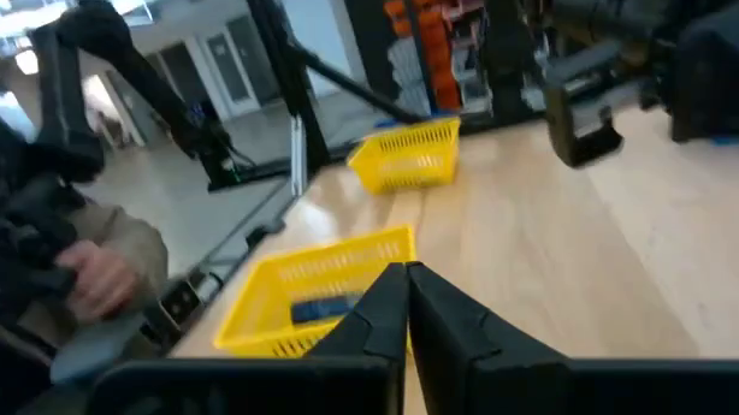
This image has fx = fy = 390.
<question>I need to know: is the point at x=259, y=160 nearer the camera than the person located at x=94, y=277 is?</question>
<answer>nope</answer>
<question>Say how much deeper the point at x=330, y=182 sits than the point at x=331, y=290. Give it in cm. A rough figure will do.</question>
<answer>32 centimeters</answer>
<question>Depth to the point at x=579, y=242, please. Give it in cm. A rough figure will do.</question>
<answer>34 centimeters</answer>
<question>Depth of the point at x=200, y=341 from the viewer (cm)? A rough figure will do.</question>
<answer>39 centimeters</answer>
